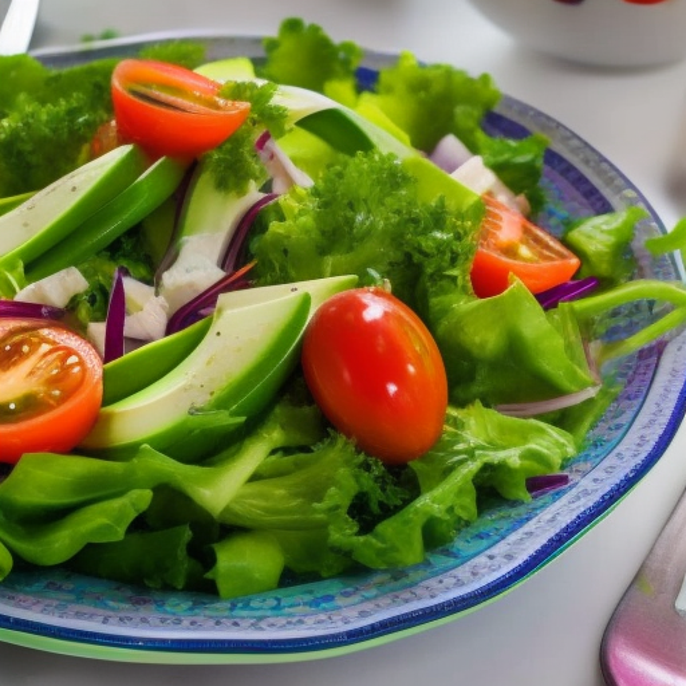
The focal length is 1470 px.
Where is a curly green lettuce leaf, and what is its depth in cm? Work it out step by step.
Location: (457, 484)
Opposite edges: (355, 559), (548, 425)
Size in the image = sqrt((548 - 355)**2 + (559 - 425)**2) = 235 px
Actual size ~ 4.4 cm
Distance = focal length * actual size / size in the image = 1470 * 4.4 / 235 = 27.5 cm
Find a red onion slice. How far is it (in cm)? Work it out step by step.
Location: (207, 300)
Opposite edges: (166, 330), (253, 265)
Size in the image = sqrt((253 - 166)**2 + (330 - 265)**2) = 109 px
Actual size ~ 2.2 cm
Distance = focal length * actual size / size in the image = 1470 * 2.2 / 109 = 29.7 cm
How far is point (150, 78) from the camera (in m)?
0.329
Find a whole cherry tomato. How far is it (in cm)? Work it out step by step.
Location: (377, 374)
Opposite edges: (335, 295), (418, 456)
Size in the image = sqrt((418 - 335)**2 + (456 - 295)**2) = 181 px
Actual size ~ 3.4 cm
Distance = focal length * actual size / size in the image = 1470 * 3.4 / 181 = 27.6 cm
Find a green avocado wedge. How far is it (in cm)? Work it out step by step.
Location: (216, 375)
Opposite edges: (109, 456), (353, 276)
Size in the image = sqrt((353 - 109)**2 + (456 - 276)**2) = 303 px
Actual size ~ 5.6 cm
Distance = focal length * actual size / size in the image = 1470 * 5.6 / 303 = 27.2 cm
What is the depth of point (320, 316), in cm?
27.9
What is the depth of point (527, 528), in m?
0.263
